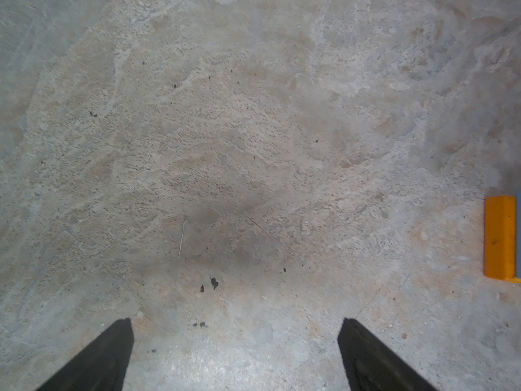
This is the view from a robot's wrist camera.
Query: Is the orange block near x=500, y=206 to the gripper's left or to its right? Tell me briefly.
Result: Horizontally, the orange block near x=500, y=206 is offset from the gripper to the right.
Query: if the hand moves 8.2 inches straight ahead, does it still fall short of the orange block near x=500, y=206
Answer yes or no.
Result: no
